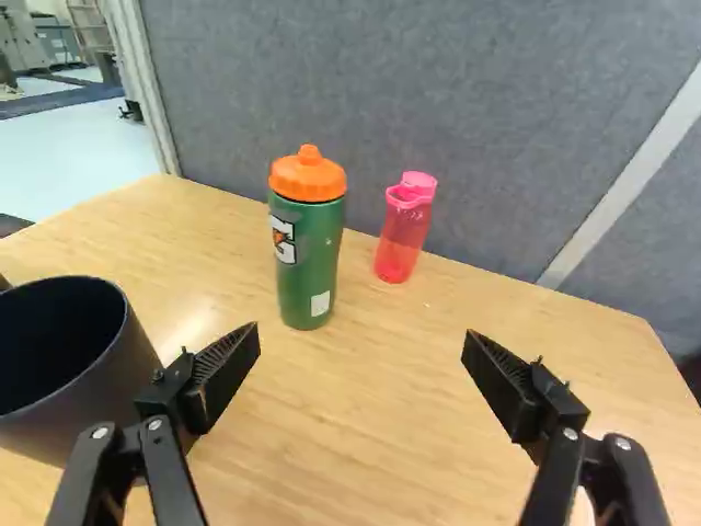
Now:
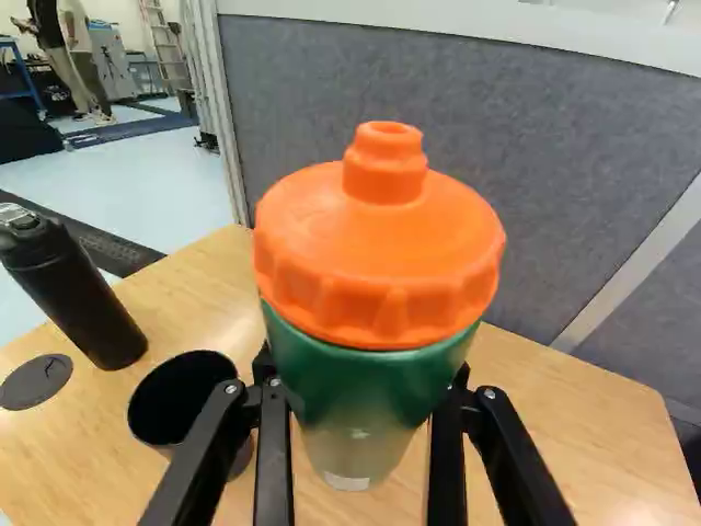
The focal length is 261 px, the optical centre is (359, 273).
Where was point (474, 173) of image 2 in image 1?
[456, 73]
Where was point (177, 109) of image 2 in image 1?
[99, 79]
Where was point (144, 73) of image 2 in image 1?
[56, 40]
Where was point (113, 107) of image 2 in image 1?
[20, 79]
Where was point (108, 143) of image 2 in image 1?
[14, 117]
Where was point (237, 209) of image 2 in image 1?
[162, 153]
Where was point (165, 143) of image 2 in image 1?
[84, 115]
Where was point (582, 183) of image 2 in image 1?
[578, 78]
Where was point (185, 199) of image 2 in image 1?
[112, 176]
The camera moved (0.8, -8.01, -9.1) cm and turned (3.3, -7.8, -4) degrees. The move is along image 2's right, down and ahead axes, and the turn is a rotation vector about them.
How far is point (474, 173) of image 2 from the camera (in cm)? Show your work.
In image 1: (456, 73)
Lens distortion: small
Without the rotation = (456, 73) rotated by (-3.3, 7.8, 4) degrees = (508, 92)
Disparity in y = 92 − 173 = -81 px
Pixels from centre = 92 − 273 = -181 px
Depth = (focal length × move down − pixels from centre × move ahead) / disparity = (261 × (-8.01) − (-181) × (-9.1)) / (-81) = (-2090.61 − 1647.1) / (-81) = -3737.71 / (-81) = 46.1 cm
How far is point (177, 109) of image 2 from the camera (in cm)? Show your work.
In image 1: (99, 79)
Lens distortion: too large to triangulate
Estimated depth ≈ 465.7 cm
